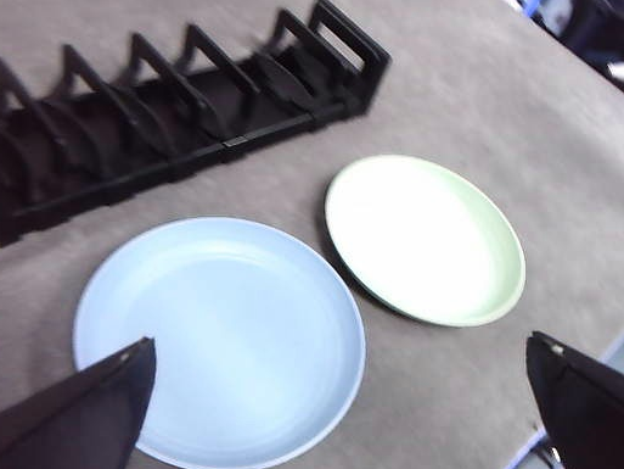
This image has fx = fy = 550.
The spot at <108, 9> is how far from the camera? Use centimetres. No need to be exact. Return JSON.
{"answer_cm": 63}
Which is closer: the spot at <394, 433>, the spot at <579, 271>? Return JSON.
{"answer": "spot at <394, 433>"}
Please compute the straight-line distance between the spot at <394, 433> and the spot at <608, 324>. Use centimetres. No need to be exact. Return JSON.
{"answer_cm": 27}
If you measured from the camera, would the spot at <584, 127> or the spot at <376, 339> be closer? Return JSON.
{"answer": "spot at <376, 339>"}
How far is the spot at <584, 127> away from the spot at <577, 263>? Use centimetres. No need to be exact. Return JSON.
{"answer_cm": 28}
